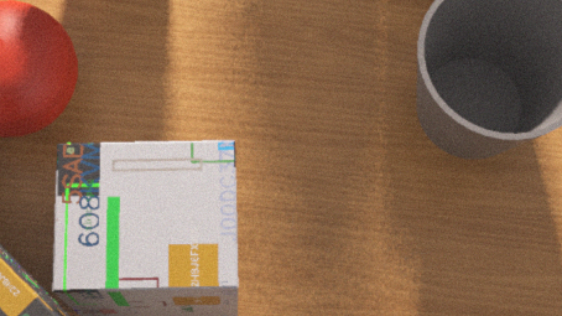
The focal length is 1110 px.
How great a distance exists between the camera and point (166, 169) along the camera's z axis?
466 millimetres

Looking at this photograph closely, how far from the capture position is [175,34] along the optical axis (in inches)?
24.47

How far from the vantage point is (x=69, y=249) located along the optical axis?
45.5 centimetres

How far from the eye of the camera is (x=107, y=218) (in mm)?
459

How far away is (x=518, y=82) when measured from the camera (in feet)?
2.01

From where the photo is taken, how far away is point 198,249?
0.46 metres

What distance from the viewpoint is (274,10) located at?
2.059 ft

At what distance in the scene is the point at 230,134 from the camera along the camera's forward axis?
0.61 m
